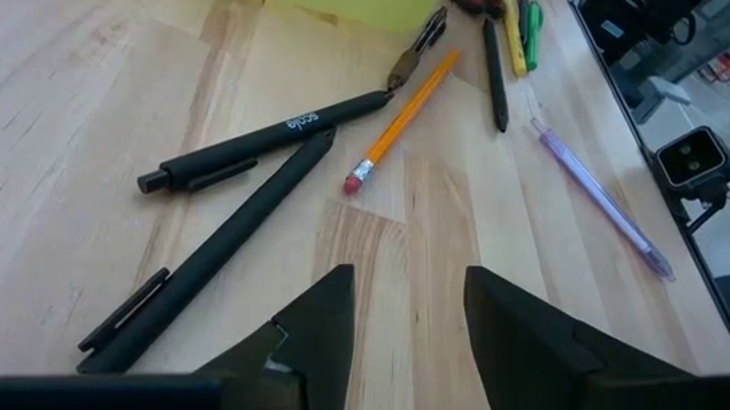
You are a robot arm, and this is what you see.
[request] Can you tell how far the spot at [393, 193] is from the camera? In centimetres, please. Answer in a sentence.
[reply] Relative to the camera, the spot at [393, 193] sits at a depth of 21.1 cm.
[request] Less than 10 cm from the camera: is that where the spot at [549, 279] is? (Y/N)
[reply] N
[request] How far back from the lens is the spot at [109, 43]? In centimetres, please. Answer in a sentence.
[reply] The camera's distance to the spot at [109, 43] comes out to 17.5 cm.
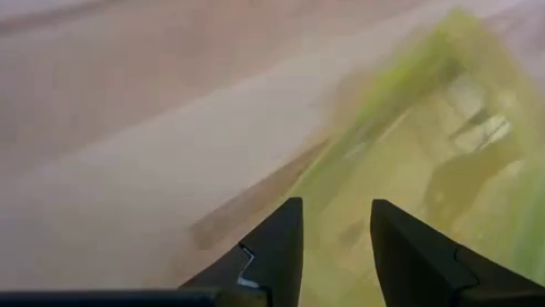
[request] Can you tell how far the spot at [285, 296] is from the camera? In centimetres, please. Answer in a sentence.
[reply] Relative to the camera, the spot at [285, 296] sits at a depth of 7.3 cm.
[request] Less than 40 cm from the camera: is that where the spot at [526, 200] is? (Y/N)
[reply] Y
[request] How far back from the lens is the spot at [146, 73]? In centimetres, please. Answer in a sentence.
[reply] The camera's distance to the spot at [146, 73] comes out to 15.6 cm.
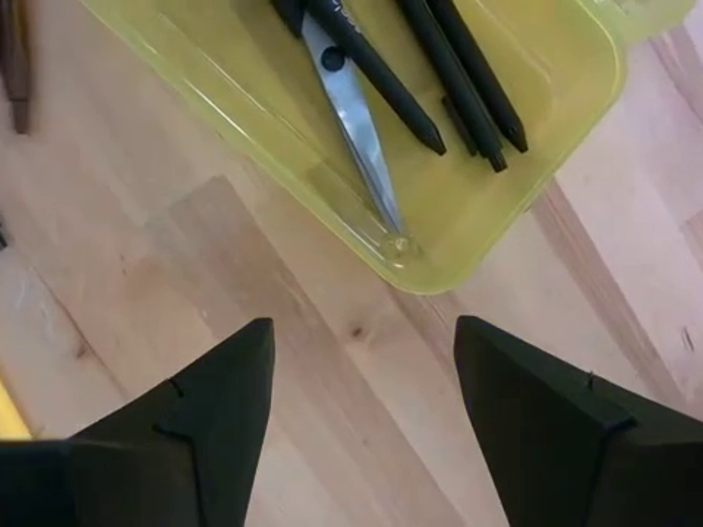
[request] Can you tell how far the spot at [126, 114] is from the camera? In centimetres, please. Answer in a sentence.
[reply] Relative to the camera, the spot at [126, 114] sits at a depth of 19.9 cm.
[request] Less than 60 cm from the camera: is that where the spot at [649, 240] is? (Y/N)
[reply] Y
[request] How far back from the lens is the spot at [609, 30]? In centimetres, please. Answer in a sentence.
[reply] The camera's distance to the spot at [609, 30] comes out to 20.2 cm.
